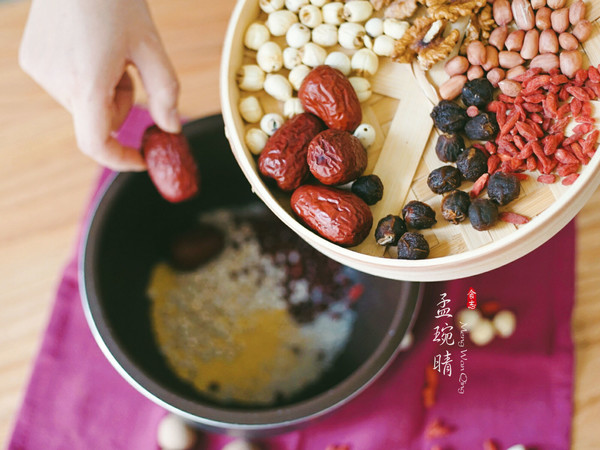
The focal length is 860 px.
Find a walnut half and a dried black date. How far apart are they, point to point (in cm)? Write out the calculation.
Walnut half: pixel (425, 43), depth ≈ 40.6 cm
Dried black date: pixel (444, 179), depth ≈ 38.8 cm
Difference across the image ≈ 6.6 cm
Depth difference = 40.6 - 38.8 = 1.8 cm
Straight-line distance = √(difference across the image² + depth difference²) = √(6.6² + 1.8²) = 6.8 cm
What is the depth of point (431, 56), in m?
0.402
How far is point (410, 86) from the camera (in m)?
0.415
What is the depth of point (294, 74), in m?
0.427
